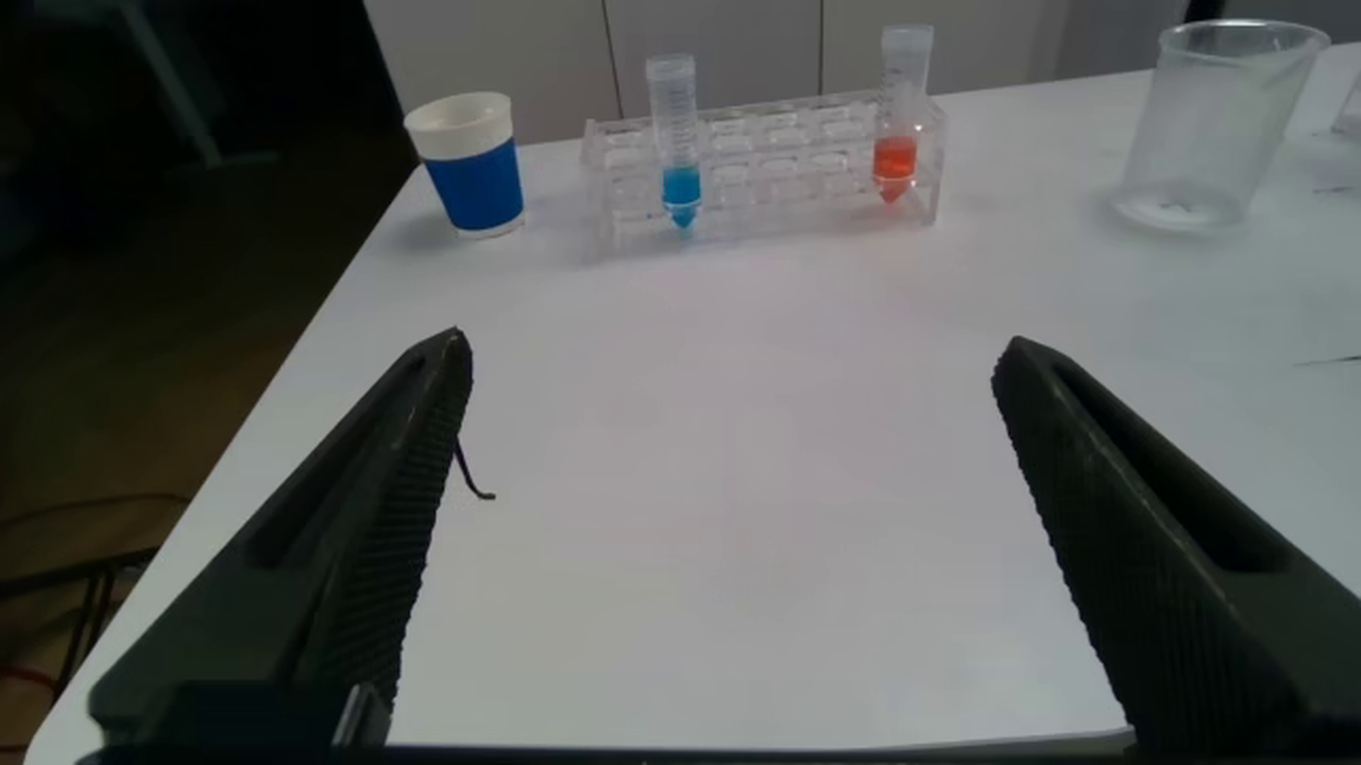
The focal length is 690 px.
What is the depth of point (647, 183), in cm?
48.1
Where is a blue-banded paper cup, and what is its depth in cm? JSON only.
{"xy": [460, 128], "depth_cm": 47.1}
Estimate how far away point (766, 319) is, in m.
0.412
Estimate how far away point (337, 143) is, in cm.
306.1
